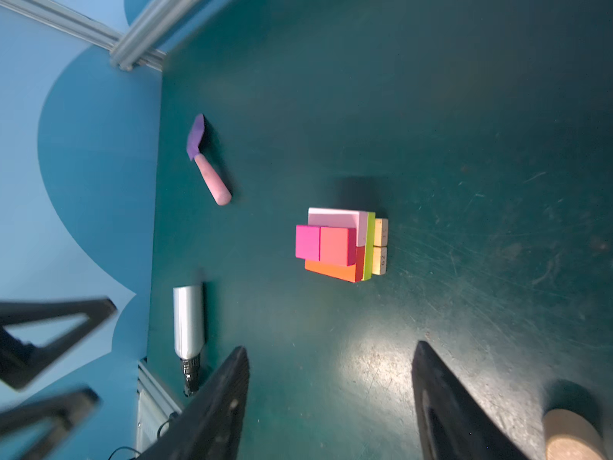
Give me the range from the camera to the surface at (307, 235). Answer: About 24.7 centimetres
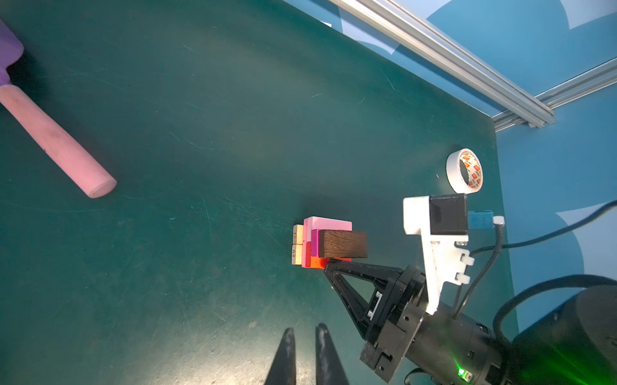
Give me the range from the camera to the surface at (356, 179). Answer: About 36.2 centimetres
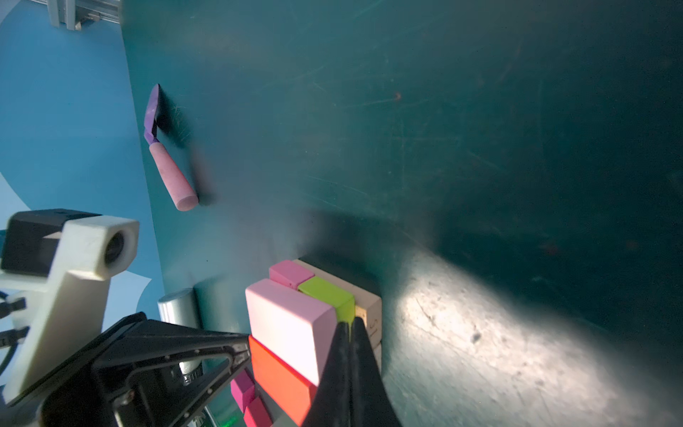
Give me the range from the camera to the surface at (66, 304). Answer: About 13.0 centimetres
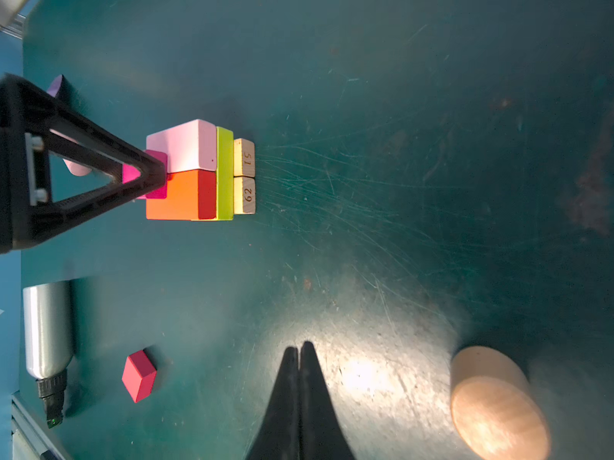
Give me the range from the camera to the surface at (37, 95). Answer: About 9.6 centimetres
